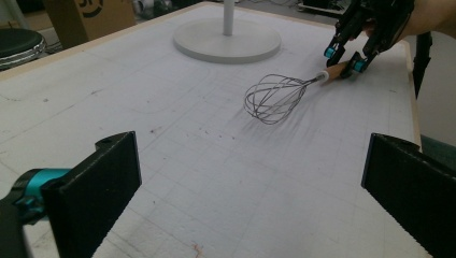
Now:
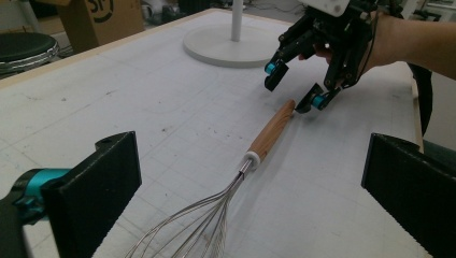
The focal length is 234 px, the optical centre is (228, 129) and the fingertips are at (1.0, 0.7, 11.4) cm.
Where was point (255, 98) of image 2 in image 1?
[248, 95]
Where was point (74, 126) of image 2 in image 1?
[56, 129]
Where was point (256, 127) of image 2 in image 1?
[249, 126]
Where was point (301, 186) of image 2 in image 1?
[297, 189]
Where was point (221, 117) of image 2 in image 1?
[212, 117]
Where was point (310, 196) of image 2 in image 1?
[307, 199]
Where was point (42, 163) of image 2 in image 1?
[20, 170]
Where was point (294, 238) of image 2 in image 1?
[290, 245]
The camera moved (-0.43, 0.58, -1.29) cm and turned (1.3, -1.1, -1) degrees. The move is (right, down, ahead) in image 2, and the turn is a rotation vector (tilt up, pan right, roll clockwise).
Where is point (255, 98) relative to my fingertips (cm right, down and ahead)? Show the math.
Same point in image 1: (248, 95)
Lens distortion: small
Corrected for the turn = (248, 95) rotated by (-1.3, 1.1, 1) degrees = (253, 101)
Disparity in y = 101 − 98 = 3 px, too small to triangulate
Depth ≈ 33.9 cm
Right of the camera = (x − centre x) × depth / focal length = (255 − 228) × 33.9 / 234 = 3.9 cm
Down from the camera = (y − centre y) × depth / focal length = (98 − 129) × 33.9 / 234 = -4.5 cm
Offset = (right, down, depth) − fingertips = (3.9, -4.5, 33.9) − (1.0, 0.7, 11.4) = (2.9, -5.2, 22.5) cm
Would the fingertips close on that exact spot? no
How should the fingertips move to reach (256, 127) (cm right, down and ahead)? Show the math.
Same point in image 1: (249, 126)
Lens distortion: small
Corrected for the turn = (249, 126) rotated by (-1.3, 1.1, 1) degrees = (254, 132)
Disparity in y = 132 − 127 = 5 px, too small to triangulate
Depth ≈ 28.8 cm
Right of the camera = (x − centre x) × depth / focal length = (256 − 228) × 28.8 / 234 = 3.4 cm
Down from the camera = (y − centre y) × depth / focal length = (127 − 129) × 28.8 / 234 = -0.2 cm
Offset = (right, down, depth) − fingertips = (3.4, -0.2, 28.8) − (1.0, 0.7, 11.4) = (2.4, -0.9, 17.4) cm
Would the fingertips close on that exact spot? no
